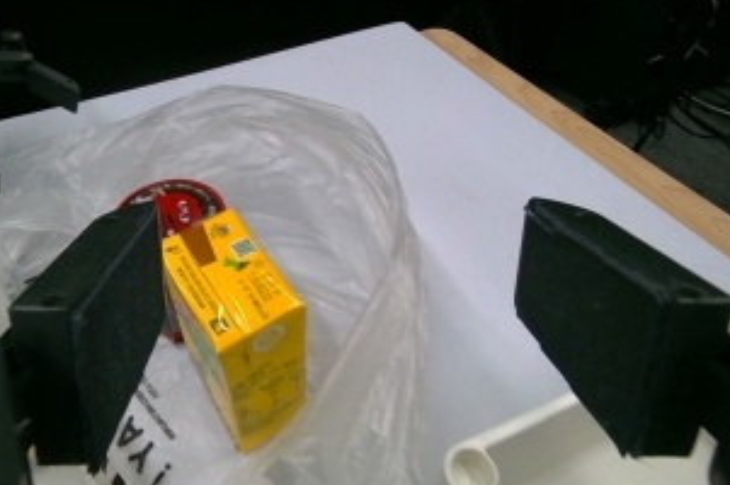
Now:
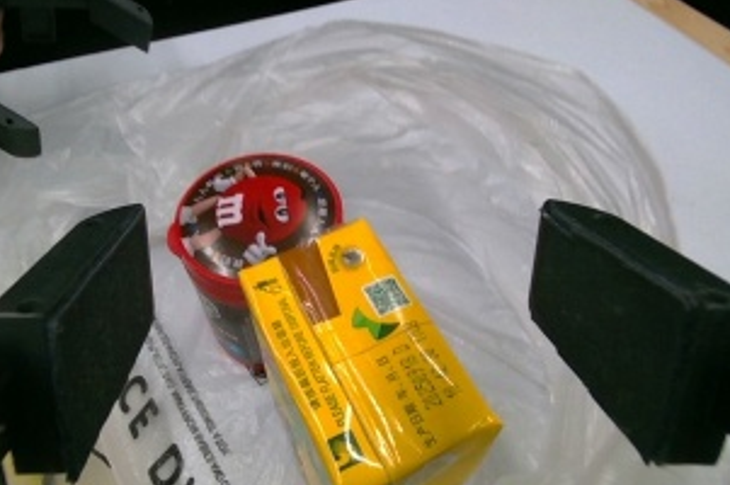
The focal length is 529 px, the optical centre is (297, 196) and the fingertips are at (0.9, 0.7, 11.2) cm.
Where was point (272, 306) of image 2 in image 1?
[176, 261]
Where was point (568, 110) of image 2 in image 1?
[360, 136]
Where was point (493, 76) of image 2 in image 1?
[319, 118]
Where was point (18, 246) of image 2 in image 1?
out of view
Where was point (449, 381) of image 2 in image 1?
[278, 286]
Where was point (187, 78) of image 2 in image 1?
[111, 130]
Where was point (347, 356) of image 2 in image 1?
[220, 281]
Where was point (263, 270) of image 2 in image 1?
[169, 241]
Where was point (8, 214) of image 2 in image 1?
out of view
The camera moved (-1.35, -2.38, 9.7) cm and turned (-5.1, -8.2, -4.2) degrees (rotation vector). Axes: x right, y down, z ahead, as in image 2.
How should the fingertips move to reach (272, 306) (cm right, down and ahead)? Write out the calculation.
Match in image 1: (176, 261)
Lens distortion: small
Without the rotation = (176, 261) rotated by (5.1, 8.2, 4.2) degrees = (252, 207)
Disparity in y = 207 − 306 = -99 px
Pixels from centre = 207 − 196 = 11 px
Depth = (focal length × move down − pixels from centre × move ahead) ÷ disparity = (529 × (-2.38) − 11 × 9.7) ÷ (-99) = (-1259.02 − 106.7) ÷ (-99) = -1365.72 ÷ (-99) = 13.8 cm
Right of the camera = (x − centre x) × depth ÷ focal length = (272 − 297) × 13.8 ÷ 529 = -0.7 cm
Down from the camera = (y − centre y) × depth ÷ focal length = (306 − 196) × 13.8 ÷ 529 = 2.9 cm
Offset = (right, down, depth) − fingertips = (-0.7, 2.9, 13.8) − (0.9, 0.7, 11.2) = (-1.6, 2.2, 2.6) cm
Is that point where the fingertips would close? no
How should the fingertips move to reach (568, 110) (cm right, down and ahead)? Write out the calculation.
Match in image 1: (360, 136)
Lens distortion: small
Without the rotation = (360, 136) rotated by (5.1, 8.2, 4.2) degrees = (446, 93)
Disparity in x = 446 − 568 = -122 px
Pixels from centre = 446 − 297 = 149 px
Depth = (focal length × move right − pixels from centre × move ahead) ÷ disparity = (529 × (-1.35) − 149 × 9.7) ÷ (-122) = (-714.15 − 1445.3) ÷ (-122) = -2159.45 ÷ (-122) = 17.7 cm
Right of the camera = (x − centre x) × depth ÷ focal length = (568 − 297) × 17.7 ÷ 529 = 9.1 cm
Down from the camera = (y − centre y) × depth ÷ focal length = (110 − 196) × 17.7 ÷ 529 = -2.9 cm
Offset = (right, down, depth) − fingertips = (9.1, -2.9, 17.7) − (0.9, 0.7, 11.2) = (8.2, -3.6, 6.5) cm
Is that point where the fingertips would close? no
